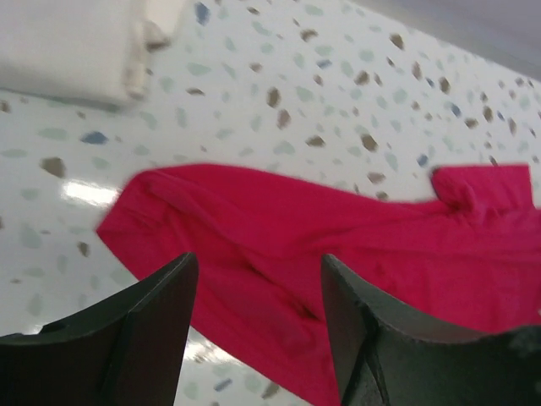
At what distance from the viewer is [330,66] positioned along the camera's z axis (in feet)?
1.13

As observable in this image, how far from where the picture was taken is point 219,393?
0.29 meters

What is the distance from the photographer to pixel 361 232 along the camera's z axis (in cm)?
33.6

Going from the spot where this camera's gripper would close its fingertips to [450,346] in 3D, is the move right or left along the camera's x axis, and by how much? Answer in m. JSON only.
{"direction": "right", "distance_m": 0.031}

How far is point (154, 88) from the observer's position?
0.29 meters

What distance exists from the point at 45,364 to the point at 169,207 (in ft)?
0.78

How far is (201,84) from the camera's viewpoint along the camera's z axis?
12.02 inches

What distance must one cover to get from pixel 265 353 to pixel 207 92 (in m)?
0.25

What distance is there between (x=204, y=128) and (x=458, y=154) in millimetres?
293

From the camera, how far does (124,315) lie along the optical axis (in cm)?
7.9

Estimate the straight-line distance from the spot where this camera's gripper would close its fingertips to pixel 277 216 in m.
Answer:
0.17

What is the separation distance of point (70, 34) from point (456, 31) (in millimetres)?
416

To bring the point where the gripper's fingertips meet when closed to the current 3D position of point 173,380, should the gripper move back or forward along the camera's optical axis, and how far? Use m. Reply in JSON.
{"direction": "back", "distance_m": 0.036}

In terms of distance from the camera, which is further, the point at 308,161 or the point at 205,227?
the point at 308,161

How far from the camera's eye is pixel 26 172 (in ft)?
0.85

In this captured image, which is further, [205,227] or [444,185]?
[444,185]

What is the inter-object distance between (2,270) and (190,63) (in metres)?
0.23

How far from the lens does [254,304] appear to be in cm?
29.1

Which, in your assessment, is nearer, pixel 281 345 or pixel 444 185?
pixel 281 345

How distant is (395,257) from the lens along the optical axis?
0.35 m

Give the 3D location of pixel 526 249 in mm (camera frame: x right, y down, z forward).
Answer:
(305, 54, 397)

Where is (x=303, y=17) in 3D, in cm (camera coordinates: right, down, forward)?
(2.8, -19.6, 34.0)

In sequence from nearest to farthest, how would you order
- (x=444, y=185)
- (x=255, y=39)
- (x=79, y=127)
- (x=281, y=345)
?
(x=79, y=127) < (x=281, y=345) < (x=255, y=39) < (x=444, y=185)

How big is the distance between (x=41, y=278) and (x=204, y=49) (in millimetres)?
242

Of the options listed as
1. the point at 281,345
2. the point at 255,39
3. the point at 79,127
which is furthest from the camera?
the point at 255,39

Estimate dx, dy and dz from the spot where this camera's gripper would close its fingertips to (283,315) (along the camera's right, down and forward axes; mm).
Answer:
(15, 70, 134)

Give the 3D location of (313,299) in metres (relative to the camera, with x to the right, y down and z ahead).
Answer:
(0.034, 0.085, 0.299)
